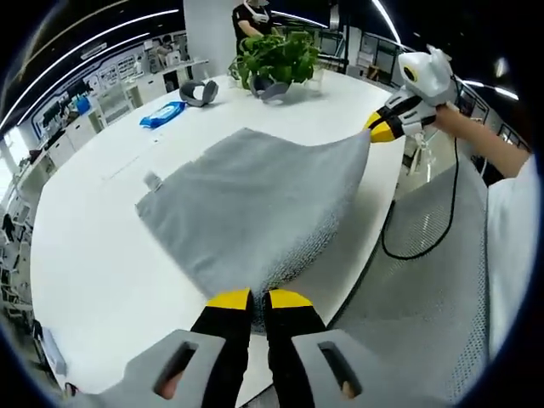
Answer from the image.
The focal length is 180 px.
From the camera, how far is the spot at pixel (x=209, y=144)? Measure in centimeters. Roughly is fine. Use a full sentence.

The spot at pixel (x=209, y=144) has a depth from the camera of 41 cm.

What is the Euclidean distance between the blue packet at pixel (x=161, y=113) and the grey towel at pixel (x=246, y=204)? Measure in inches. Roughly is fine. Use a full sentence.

The blue packet at pixel (x=161, y=113) and the grey towel at pixel (x=246, y=204) sit about 22 in from each other.

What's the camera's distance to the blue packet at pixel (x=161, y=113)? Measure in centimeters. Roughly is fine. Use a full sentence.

From where the picture was taken, the blue packet at pixel (x=161, y=113) is about 52 cm away.

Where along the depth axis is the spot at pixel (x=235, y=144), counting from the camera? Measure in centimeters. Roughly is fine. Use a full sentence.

From the lens, the spot at pixel (x=235, y=144) is about 39 cm away.

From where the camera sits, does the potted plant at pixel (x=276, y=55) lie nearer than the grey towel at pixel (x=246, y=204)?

No

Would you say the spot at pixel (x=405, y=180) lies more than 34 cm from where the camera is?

Yes

